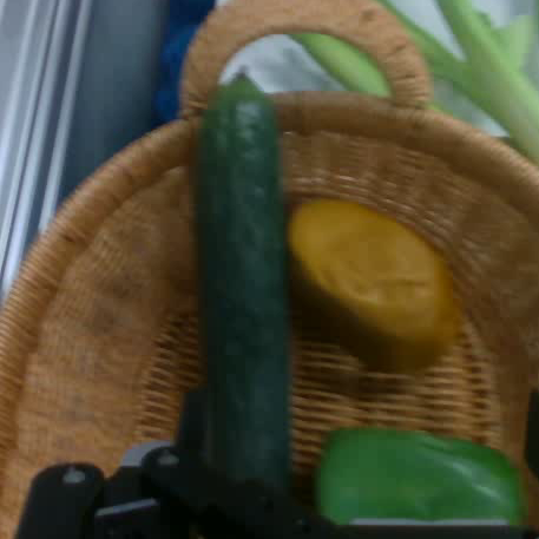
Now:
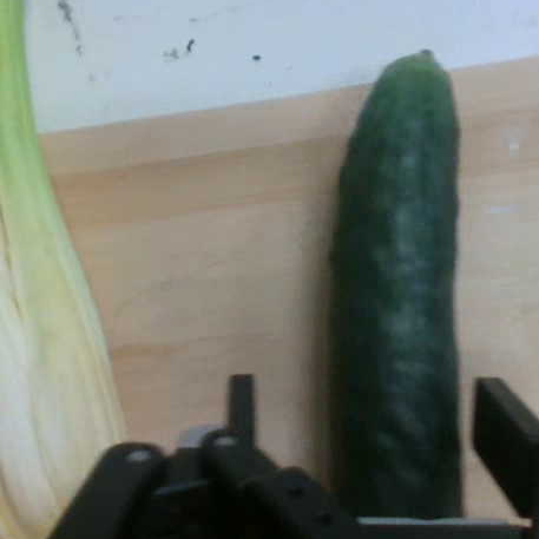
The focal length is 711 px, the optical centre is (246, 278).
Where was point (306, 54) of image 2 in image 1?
out of view
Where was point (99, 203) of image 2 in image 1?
out of view
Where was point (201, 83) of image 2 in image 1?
out of view
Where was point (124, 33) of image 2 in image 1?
out of view
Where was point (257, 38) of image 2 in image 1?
out of view
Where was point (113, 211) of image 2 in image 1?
out of view
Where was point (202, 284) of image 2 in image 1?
out of view
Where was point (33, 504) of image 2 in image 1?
out of view
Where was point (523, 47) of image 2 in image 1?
out of view
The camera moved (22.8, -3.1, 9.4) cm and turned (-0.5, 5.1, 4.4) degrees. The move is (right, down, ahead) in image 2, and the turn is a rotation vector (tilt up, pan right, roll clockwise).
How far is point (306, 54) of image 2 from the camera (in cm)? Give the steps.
Same point in image 1: out of view, so can't triangulate
Depth by eye ≈ 29.6 cm
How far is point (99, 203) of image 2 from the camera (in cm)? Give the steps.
Same point in image 1: out of view, so can't triangulate
Depth by eye ≈ 27.5 cm
